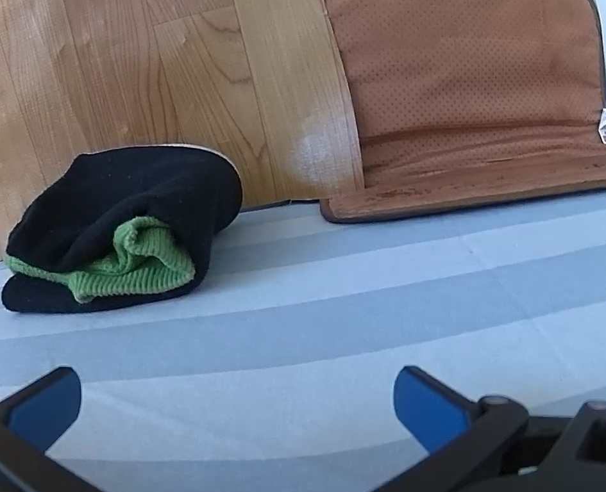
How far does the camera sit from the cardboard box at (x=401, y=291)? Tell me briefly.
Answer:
I can't find the cardboard box in this picture.
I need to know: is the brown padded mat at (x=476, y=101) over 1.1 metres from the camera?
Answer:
No.
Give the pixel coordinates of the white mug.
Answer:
There isn't a white mug in this view.
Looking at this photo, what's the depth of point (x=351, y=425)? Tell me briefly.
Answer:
Close to 0.180 metres.
